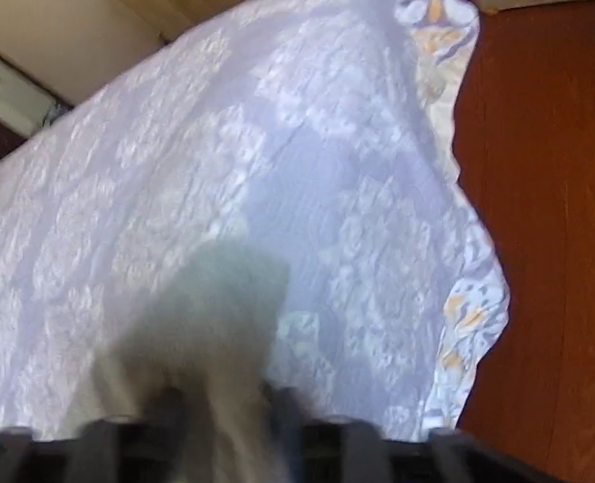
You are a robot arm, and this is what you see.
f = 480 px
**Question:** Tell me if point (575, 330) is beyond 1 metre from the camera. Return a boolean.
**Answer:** false

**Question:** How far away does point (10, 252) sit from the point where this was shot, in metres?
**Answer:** about 0.447 metres

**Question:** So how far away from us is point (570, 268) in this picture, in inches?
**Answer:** about 25.0 inches

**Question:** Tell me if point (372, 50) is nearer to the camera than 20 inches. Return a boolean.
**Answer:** true

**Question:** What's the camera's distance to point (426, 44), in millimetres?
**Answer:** about 376 millimetres

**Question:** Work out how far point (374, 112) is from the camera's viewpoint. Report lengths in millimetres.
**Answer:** about 293 millimetres

